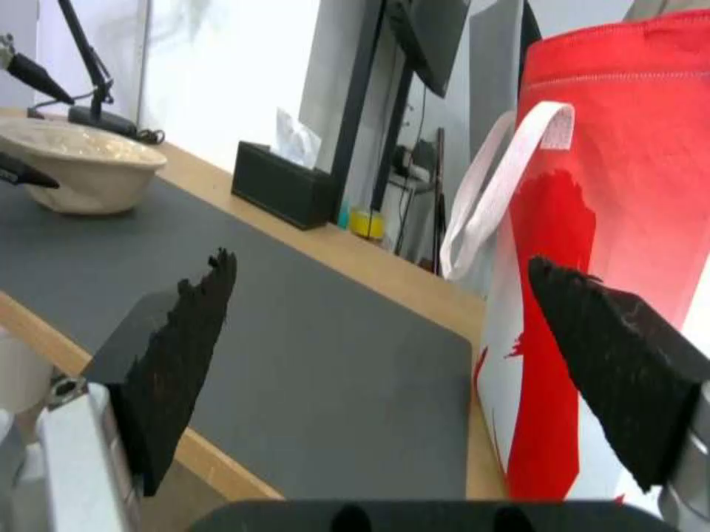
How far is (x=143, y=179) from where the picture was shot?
54.1 centimetres

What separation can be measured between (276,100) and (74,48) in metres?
0.724

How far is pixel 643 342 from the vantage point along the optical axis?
8.4 cm

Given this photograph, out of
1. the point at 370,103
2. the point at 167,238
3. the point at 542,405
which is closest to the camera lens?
the point at 542,405

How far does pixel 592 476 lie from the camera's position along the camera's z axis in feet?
0.758

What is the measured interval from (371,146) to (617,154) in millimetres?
1208

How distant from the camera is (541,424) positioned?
0.269 meters

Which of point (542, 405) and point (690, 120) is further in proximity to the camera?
point (542, 405)

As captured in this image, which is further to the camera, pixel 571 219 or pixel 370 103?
pixel 370 103

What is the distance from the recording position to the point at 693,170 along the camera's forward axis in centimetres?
19.1

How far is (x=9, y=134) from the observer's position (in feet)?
1.464

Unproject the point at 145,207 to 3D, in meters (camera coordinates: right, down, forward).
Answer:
(-0.367, -0.073, 0.612)

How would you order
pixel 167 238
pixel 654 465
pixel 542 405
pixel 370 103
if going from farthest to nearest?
pixel 370 103 > pixel 167 238 > pixel 542 405 > pixel 654 465

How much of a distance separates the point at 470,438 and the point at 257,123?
0.825 metres

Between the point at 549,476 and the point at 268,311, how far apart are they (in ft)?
1.131

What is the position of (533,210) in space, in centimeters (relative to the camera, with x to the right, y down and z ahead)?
(13.6, -3.1, 27.6)

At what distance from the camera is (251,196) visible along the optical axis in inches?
34.80

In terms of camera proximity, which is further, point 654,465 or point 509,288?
point 509,288

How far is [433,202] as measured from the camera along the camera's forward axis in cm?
277.7

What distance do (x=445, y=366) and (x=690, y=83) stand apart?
378 mm

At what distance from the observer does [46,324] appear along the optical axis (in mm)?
329

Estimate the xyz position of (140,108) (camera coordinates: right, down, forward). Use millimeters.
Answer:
(-681, -366, 1110)

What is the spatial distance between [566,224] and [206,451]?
31.1 cm
